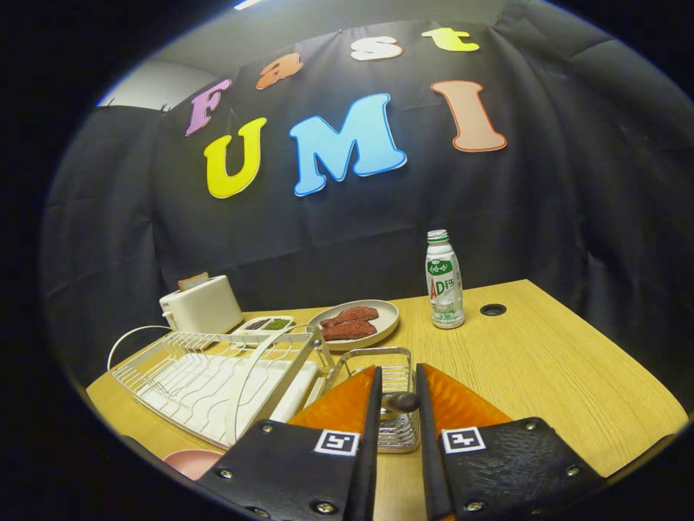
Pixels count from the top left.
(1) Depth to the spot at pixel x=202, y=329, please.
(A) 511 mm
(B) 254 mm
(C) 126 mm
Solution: A
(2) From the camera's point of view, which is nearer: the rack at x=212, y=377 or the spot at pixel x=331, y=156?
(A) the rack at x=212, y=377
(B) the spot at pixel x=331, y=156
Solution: A
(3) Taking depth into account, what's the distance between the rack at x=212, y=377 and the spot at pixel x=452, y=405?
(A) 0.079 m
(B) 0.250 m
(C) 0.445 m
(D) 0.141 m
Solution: C
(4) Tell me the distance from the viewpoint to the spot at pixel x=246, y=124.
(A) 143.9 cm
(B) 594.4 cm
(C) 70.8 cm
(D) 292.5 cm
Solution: C
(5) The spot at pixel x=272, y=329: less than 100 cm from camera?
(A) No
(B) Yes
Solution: B
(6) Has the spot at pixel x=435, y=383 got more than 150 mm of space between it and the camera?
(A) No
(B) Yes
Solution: A
